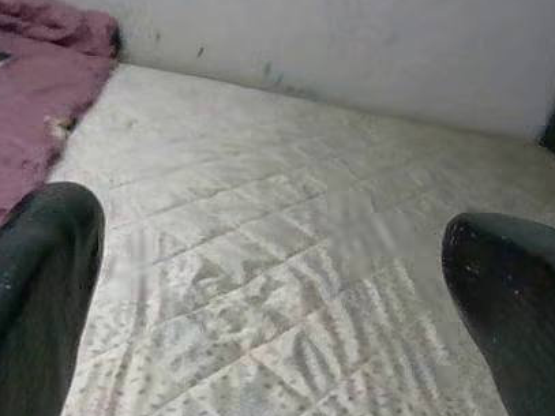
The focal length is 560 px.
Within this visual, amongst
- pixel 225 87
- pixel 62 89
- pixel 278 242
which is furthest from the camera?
pixel 225 87

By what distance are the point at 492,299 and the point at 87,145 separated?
3.174 ft

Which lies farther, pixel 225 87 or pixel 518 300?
pixel 225 87

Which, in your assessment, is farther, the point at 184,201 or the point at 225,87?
the point at 225,87

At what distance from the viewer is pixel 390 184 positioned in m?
1.159

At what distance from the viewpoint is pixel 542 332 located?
3.02 inches

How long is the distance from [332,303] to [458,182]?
2.097 ft

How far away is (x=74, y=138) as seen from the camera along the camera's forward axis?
0.984 m

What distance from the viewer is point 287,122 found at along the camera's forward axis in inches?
52.16

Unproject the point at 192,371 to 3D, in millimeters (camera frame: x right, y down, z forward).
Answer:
(-92, 177, 600)

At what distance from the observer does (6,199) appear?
0.751 meters

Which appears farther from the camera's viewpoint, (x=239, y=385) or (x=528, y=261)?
(x=239, y=385)

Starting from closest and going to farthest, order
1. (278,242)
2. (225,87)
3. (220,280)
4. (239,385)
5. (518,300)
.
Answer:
(518,300) → (239,385) → (220,280) → (278,242) → (225,87)

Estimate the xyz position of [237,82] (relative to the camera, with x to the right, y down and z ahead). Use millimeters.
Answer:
(-109, -344, 1500)

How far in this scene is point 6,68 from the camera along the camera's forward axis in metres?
1.095

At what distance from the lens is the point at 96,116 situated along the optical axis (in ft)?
3.568

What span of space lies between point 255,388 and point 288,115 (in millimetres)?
873

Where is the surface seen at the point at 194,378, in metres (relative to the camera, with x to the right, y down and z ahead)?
(-0.090, 0.182, 0.593)

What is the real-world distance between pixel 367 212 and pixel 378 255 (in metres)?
0.142

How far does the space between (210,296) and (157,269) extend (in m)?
0.082

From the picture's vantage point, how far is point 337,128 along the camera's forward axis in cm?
137.9

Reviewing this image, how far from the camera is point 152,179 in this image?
930 mm

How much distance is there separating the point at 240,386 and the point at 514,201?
2.957 ft
